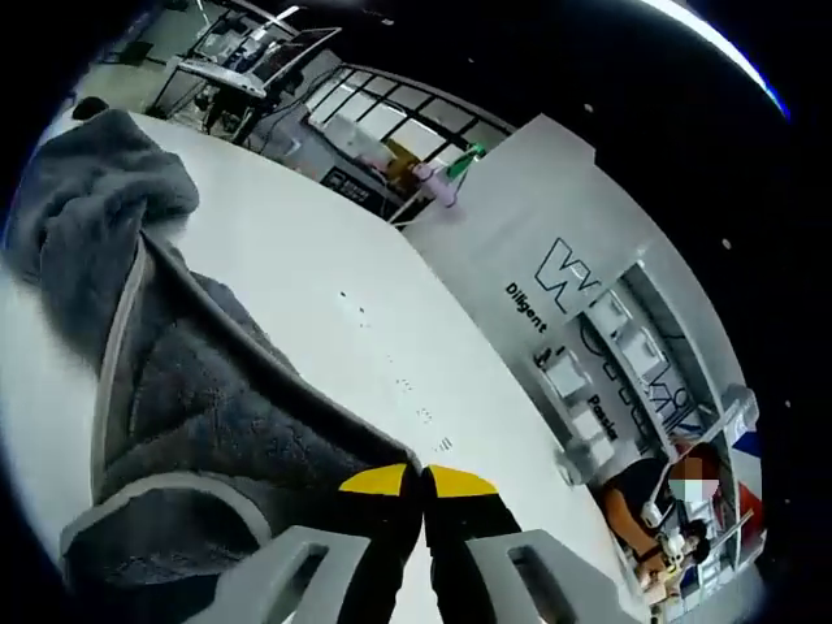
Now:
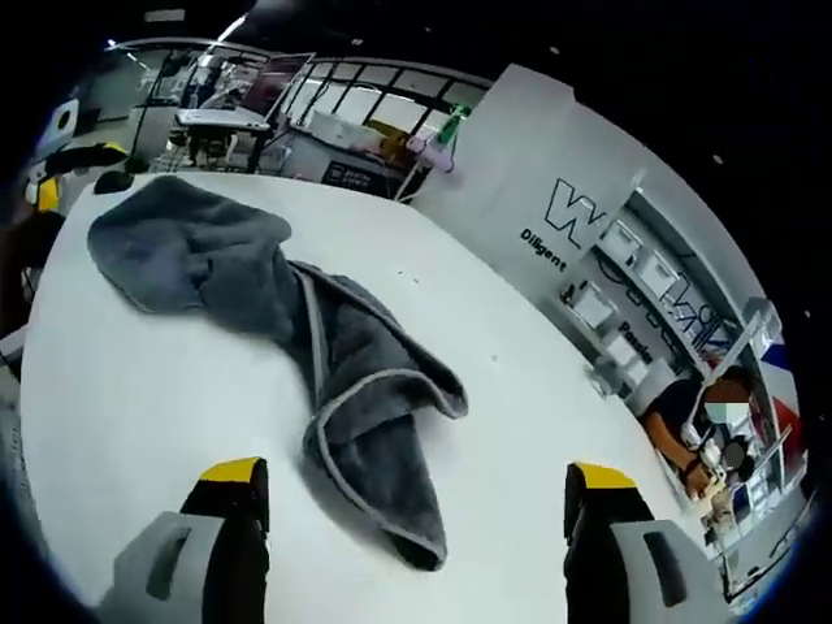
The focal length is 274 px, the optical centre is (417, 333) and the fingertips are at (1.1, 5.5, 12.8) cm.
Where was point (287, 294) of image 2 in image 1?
[111, 278]
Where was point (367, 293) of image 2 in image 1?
[236, 306]
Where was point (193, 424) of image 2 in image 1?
out of view
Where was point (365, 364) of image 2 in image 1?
[173, 442]
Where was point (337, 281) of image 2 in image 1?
[196, 280]
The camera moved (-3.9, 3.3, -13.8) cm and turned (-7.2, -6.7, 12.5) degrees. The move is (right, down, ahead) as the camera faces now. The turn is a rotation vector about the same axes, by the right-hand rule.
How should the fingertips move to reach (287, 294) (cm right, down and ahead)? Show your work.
Same point in image 1: (111, 278)
Lens distortion: too large to triangulate
Depth by eye ≈ 22.6 cm
Right of the camera ≈ -11.7 cm
Down from the camera ≈ -3.5 cm
Offset = (right, down, depth) − fingertips = (-11.7, -3.5, 22.6) − (1.1, 5.5, 12.8) = (-12.8, -9.0, 9.8) cm
Between the fingers? no
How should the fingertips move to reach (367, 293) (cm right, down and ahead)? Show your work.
Same point in image 1: (236, 306)
Lens distortion: too large to triangulate
Depth by eye ≈ 28.6 cm
Right of the camera ≈ -5.4 cm
Down from the camera ≈ -4.3 cm
Offset = (right, down, depth) − fingertips = (-5.4, -4.3, 28.6) − (1.1, 5.5, 12.8) = (-6.5, -9.8, 15.8) cm
Between the fingers? no
